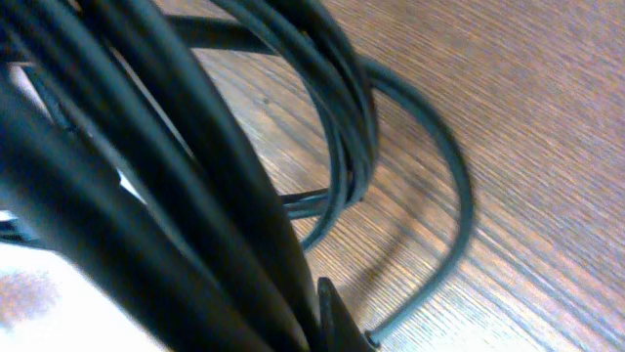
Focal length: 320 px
In terms of distance from the camera, by what margin does pixel (x=493, y=255) exceed pixel (x=174, y=79)? (Unit: centimetres) Answer: approx. 8 cm
